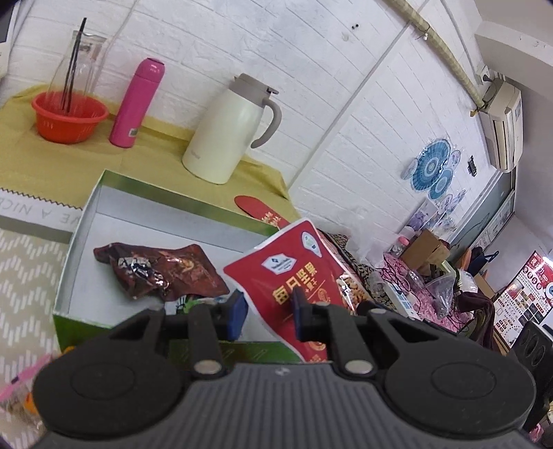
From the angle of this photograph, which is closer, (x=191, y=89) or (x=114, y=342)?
(x=114, y=342)

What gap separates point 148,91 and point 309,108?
451 millimetres

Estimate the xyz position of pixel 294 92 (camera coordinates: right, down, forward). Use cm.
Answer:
(2.8, -37.8, 63.6)

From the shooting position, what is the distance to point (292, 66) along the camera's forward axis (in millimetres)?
581

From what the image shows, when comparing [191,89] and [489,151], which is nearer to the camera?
[191,89]

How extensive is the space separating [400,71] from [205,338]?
951 millimetres

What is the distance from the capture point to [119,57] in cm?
38.3

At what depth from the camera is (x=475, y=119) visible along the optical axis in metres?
1.04

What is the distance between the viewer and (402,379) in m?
0.05

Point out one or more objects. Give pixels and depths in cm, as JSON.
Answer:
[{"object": "white-lined box", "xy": [104, 221], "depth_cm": 27.8}, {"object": "dark brown foil wrapper", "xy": [159, 269], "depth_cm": 26.5}]

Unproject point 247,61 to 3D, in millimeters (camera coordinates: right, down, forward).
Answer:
(-91, -411, 529)

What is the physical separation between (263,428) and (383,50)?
0.90m

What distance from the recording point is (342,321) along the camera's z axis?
89 mm

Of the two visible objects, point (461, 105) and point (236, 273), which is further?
point (461, 105)

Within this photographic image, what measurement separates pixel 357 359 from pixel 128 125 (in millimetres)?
564

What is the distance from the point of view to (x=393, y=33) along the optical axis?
1.937 ft

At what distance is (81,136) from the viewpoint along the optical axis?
348 mm

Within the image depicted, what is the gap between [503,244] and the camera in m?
2.62
